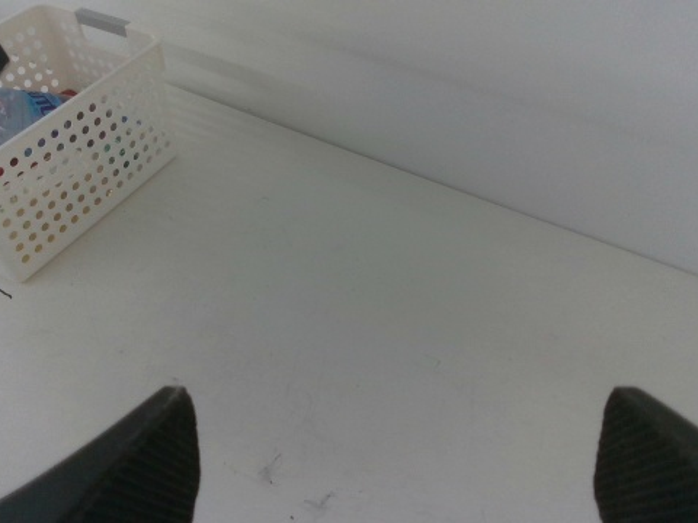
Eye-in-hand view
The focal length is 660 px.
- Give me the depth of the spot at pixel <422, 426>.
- 53.0 cm
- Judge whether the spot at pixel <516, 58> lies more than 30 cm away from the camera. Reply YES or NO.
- YES
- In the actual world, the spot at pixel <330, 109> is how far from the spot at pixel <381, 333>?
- 30.7 cm
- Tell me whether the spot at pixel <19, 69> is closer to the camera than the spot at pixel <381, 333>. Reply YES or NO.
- NO
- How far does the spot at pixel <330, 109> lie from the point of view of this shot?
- 77.4 cm
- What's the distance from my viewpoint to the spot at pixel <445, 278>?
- 64.0 cm
